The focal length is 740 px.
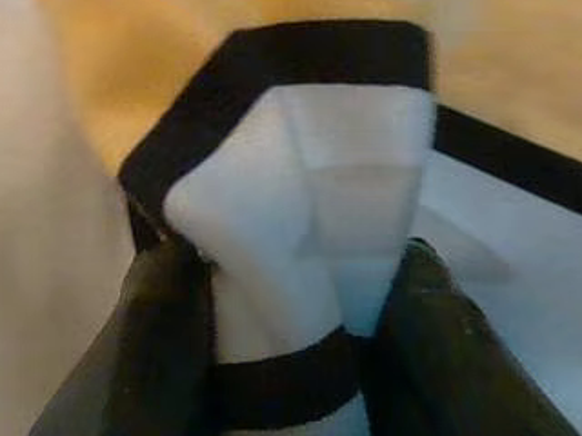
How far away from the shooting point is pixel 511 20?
0.294ft

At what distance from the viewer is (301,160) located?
2.78 inches

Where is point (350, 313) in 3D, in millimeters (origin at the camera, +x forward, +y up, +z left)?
(75, -10, -6)

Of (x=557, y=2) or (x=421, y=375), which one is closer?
(x=421, y=375)

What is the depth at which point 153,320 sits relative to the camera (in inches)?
2.63

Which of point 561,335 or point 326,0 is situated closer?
point 326,0

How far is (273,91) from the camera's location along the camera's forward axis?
2.71 inches

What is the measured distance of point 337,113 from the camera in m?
0.071

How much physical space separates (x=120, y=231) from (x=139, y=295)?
4.2 cm

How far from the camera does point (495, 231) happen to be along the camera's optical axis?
0.311 feet

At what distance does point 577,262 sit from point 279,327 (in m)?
0.048

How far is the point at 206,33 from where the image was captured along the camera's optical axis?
7.1cm

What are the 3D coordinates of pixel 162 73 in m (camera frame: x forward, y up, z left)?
(0.071, 0.014, 0.013)

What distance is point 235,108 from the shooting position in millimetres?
69

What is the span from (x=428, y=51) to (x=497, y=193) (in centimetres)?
2.4

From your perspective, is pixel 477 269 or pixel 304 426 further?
pixel 477 269

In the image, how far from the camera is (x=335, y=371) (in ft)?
0.234

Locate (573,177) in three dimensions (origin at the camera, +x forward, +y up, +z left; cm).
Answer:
(9.6, 0.5, -3.5)

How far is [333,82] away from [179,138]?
0.016 m

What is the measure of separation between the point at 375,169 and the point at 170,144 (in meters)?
0.020

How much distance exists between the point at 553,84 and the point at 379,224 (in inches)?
1.32
